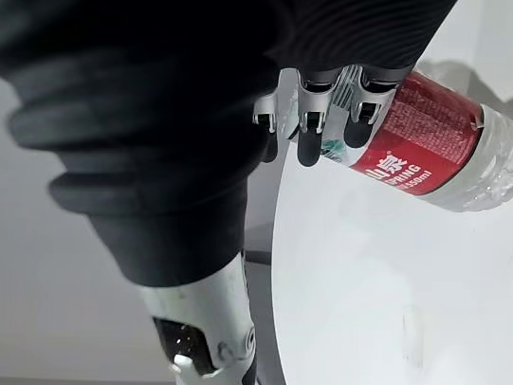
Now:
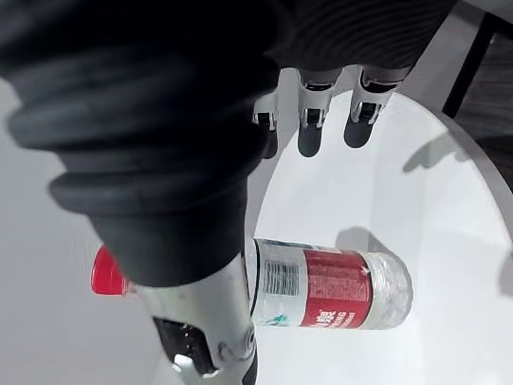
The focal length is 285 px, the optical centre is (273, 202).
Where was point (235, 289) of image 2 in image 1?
on the gripper
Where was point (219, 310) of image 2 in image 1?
on the gripper
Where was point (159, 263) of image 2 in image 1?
on the gripper
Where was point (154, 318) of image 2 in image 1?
on the gripper
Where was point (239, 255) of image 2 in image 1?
on the gripper
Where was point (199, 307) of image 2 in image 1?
on the gripper
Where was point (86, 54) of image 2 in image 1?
on the gripper
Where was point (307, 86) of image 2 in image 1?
on the gripper
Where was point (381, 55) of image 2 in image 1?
on the gripper
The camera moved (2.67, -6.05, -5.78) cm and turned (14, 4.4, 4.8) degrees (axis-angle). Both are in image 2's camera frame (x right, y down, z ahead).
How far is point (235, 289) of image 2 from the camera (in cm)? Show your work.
In image 1: it moves with the camera, so can't triangulate
Depth ≈ 6.3 cm
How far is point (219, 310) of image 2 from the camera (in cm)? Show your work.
In image 1: it moves with the camera, so can't triangulate
Depth ≈ 6.0 cm
